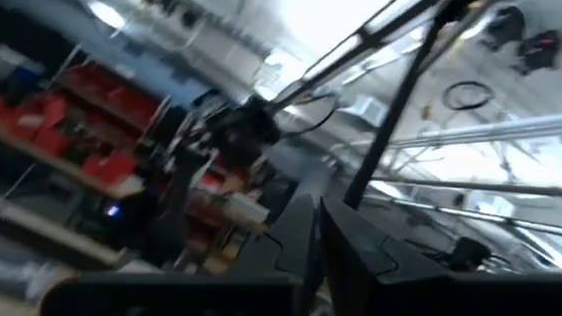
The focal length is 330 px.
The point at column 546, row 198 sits 331.2 cm from the camera.
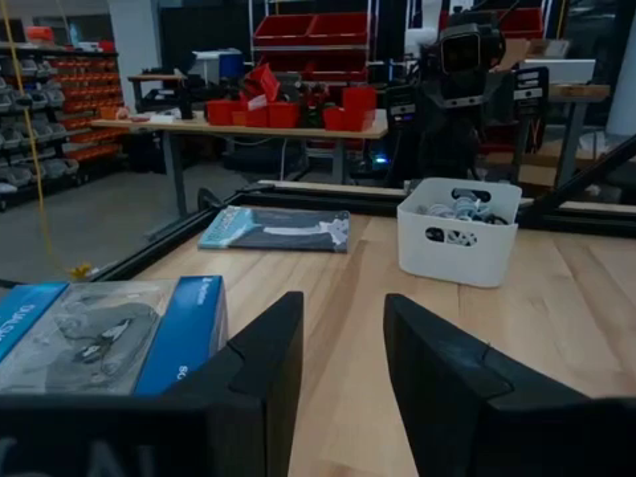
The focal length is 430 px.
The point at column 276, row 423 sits 6.6 cm from the camera.
